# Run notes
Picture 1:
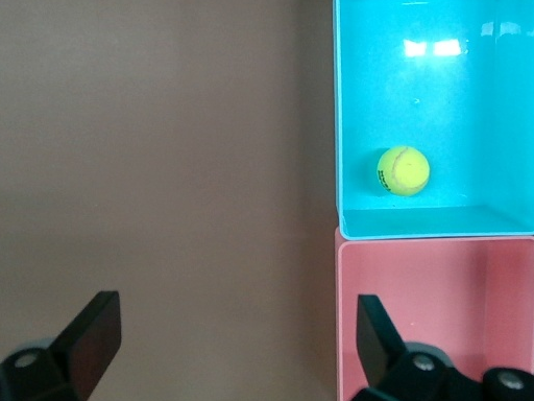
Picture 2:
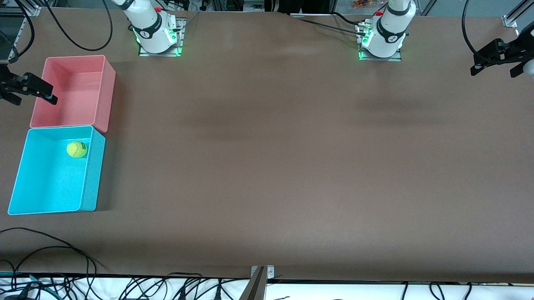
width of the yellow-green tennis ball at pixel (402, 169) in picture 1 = 2.5 inches
